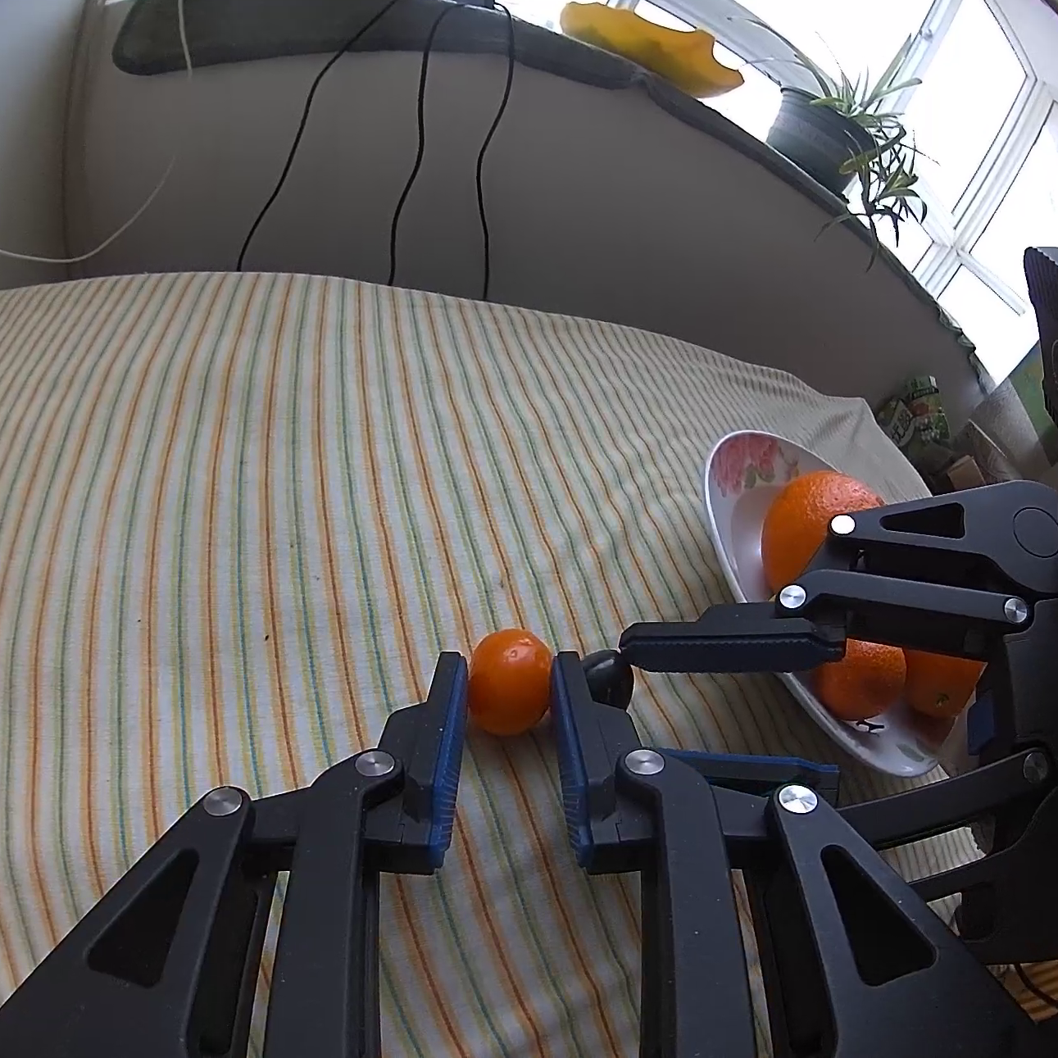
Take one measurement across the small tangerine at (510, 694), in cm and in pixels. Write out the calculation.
Physical span ~ 2.8 cm
Opposite edges: (509, 735), (512, 628)
Span in pixels = sqrt((512 - 509)**2 + (735 - 628)**2) = 107 px
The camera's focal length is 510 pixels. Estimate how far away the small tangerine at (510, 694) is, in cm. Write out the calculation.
Distance = focal length * physical span / span in pixels = 510 * 2.8 / 107 = 13.3 cm
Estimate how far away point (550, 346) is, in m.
0.269
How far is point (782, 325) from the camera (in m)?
0.546
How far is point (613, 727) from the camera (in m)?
0.094
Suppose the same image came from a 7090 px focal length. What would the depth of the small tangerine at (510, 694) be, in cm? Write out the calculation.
Distance = focal length * physical span / span in pixels = 7090 * 2.8 / 107 = 185.5 cm
